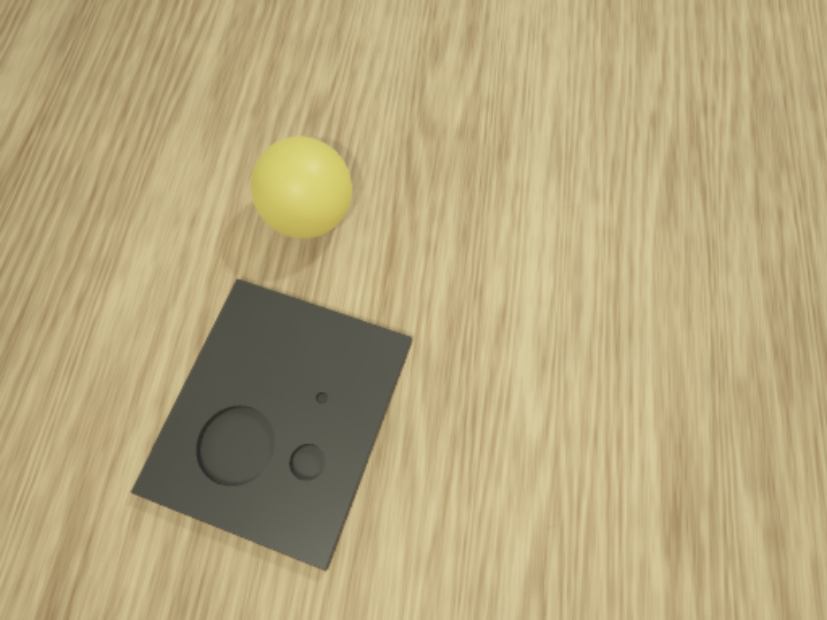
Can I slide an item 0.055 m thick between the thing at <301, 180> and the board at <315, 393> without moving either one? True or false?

false

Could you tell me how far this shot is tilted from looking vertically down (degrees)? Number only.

20

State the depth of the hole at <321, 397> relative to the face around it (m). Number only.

0.004

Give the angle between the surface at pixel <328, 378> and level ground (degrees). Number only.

0

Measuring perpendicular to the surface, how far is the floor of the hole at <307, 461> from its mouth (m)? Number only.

0.007

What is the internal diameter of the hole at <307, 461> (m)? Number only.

0.018

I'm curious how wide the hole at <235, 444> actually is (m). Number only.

0.039

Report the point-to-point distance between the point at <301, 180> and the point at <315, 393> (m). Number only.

0.108

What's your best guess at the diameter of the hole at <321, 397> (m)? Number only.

0.006

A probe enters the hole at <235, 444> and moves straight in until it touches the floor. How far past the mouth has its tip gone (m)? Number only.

0.006

